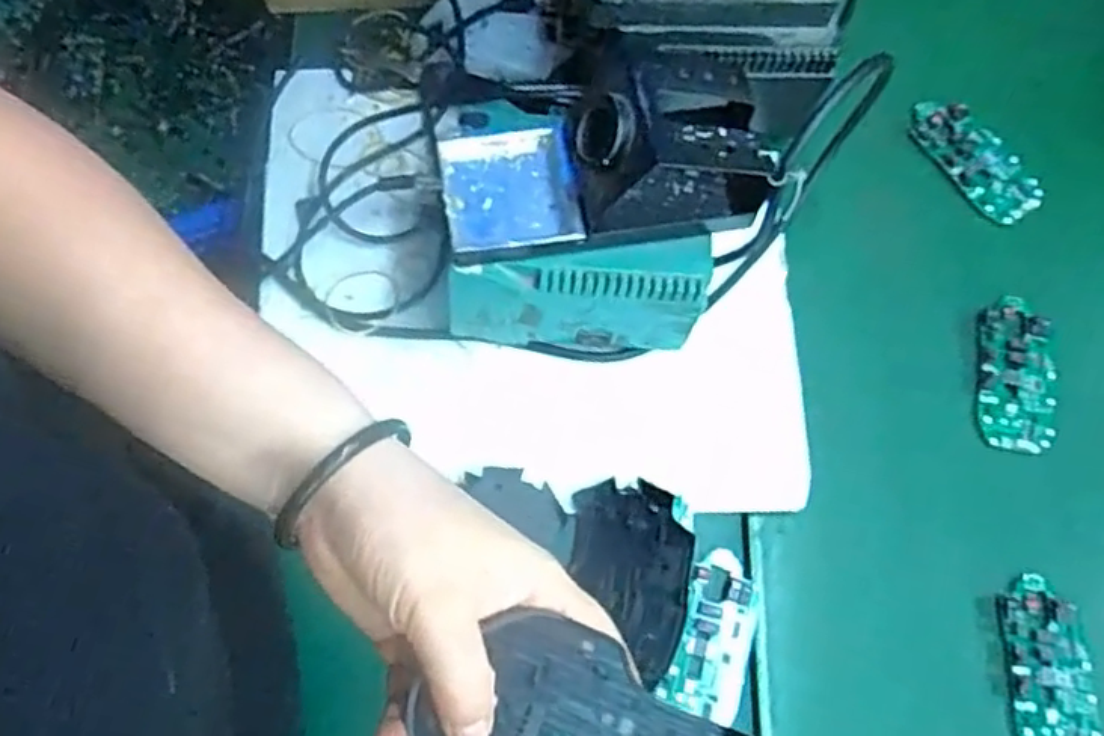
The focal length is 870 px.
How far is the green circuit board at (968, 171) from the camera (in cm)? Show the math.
Edge pixels: (920, 102), (1025, 217)
Actual size: about 10.4 cm
Size in pixels = sqrt((1025 - 920)^2 + (217 - 102)^2) = 156 px
Distance = focal length * actual size / size in pixels = 870 * 10.4 / 156 = 58.0 cm
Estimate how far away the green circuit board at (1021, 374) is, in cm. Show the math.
Edge pixels: (1018, 296), (1014, 453)
Actual size: about 9.6 cm
Size in pixels = sqrt((1018 - 1014)^2 + (453 - 296)^2) = 157 px
Distance = focal length * actual size / size in pixels = 870 * 9.6 / 157 = 53.2 cm
